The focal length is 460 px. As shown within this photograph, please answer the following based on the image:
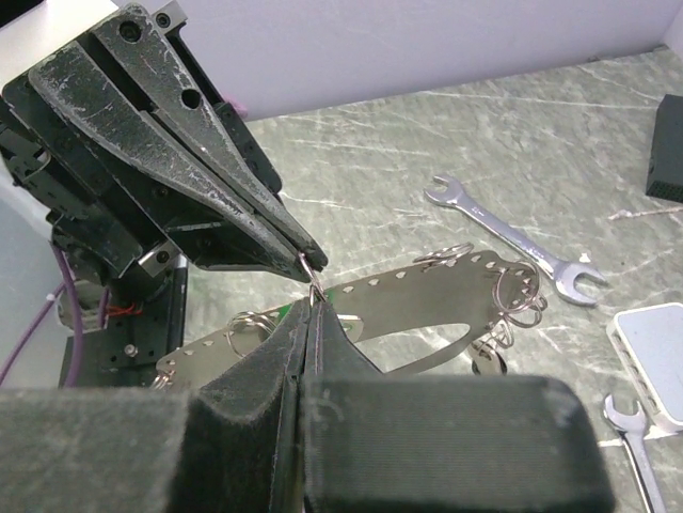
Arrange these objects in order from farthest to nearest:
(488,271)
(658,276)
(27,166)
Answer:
1. (658,276)
2. (27,166)
3. (488,271)

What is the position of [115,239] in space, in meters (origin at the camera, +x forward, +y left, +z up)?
(0.406, 0.201, 0.015)

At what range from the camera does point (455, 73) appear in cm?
69.4

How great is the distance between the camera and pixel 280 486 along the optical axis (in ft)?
0.202

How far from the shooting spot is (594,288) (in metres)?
0.471

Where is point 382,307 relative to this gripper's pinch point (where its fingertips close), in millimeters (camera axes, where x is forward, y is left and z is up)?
(48, -26, -3)

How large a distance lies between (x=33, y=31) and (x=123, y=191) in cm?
6.8

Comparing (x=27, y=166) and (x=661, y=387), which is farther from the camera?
(x=661, y=387)

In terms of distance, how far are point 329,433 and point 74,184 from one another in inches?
12.75

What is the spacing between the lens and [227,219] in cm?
17.6

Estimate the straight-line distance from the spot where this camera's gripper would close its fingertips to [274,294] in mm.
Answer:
364

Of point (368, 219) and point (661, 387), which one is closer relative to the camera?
point (661, 387)

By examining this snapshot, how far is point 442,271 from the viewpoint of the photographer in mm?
198

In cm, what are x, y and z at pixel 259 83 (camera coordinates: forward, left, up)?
(65.9, 11.7, 24.7)

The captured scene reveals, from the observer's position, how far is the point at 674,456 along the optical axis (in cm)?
37.9

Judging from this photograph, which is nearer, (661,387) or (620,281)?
(661,387)

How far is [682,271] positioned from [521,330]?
0.181 meters

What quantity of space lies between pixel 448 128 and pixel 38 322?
0.555m

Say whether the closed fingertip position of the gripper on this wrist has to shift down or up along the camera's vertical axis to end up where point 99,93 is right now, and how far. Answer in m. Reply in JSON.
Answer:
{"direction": "up", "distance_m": 0.077}

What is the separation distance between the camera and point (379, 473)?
3.0cm

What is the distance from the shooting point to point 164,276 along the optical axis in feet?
1.652

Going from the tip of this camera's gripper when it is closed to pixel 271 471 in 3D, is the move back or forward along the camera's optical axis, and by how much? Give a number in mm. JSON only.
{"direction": "back", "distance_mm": 93}

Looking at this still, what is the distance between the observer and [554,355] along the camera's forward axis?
43.7 centimetres

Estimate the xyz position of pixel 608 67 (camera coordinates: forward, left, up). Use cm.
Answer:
(66.7, -38.5, 27.1)

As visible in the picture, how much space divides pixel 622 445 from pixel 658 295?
161 millimetres

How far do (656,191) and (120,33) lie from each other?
22.13 inches

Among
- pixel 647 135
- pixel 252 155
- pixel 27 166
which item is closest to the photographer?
pixel 252 155
